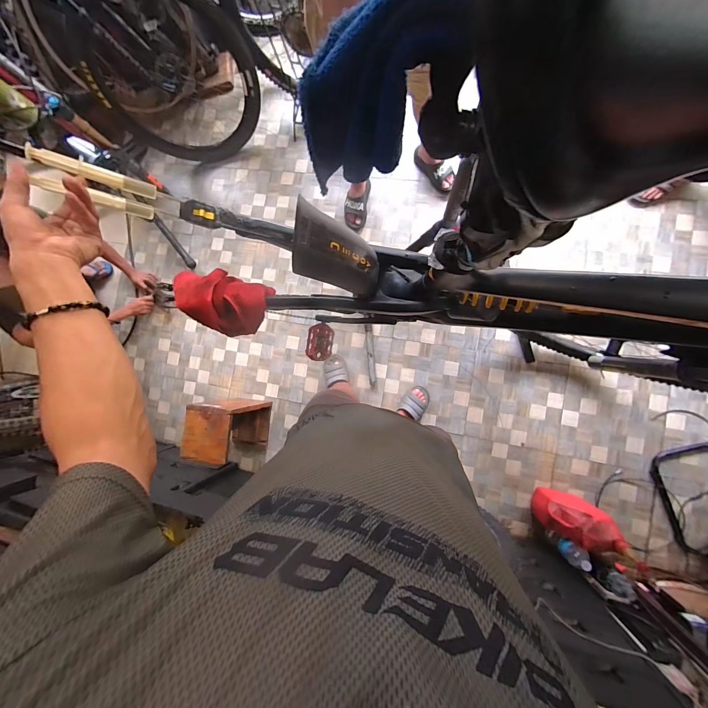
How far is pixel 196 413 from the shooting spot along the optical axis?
1227 millimetres

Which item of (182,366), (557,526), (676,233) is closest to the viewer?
(557,526)

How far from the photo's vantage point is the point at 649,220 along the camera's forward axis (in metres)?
1.344

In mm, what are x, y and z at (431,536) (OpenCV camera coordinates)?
(69, 162, 274)

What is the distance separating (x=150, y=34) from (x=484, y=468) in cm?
258.2

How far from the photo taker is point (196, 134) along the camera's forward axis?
5.752 feet

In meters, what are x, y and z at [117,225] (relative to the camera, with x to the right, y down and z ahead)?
(-1.373, -0.746, 1.789)

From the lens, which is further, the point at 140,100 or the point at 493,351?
the point at 140,100

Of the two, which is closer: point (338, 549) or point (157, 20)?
point (338, 549)

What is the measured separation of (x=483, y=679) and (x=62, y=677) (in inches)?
9.05

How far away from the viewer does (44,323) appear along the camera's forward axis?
364 millimetres

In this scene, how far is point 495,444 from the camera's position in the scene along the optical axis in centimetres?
144.4

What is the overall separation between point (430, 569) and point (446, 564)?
1.5 cm

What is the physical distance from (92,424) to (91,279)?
2.059m

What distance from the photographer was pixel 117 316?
174.9 cm

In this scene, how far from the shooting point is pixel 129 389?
378mm

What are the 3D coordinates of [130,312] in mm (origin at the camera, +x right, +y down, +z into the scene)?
(-1277, -235, 1761)

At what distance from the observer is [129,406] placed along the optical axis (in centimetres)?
36.8

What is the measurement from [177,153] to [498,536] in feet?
7.882

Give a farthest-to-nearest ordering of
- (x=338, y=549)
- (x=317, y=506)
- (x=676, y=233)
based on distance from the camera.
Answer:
(x=676, y=233), (x=317, y=506), (x=338, y=549)

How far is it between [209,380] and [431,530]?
166.6cm

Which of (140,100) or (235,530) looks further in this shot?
(140,100)

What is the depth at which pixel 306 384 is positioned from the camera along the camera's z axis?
1.611 metres
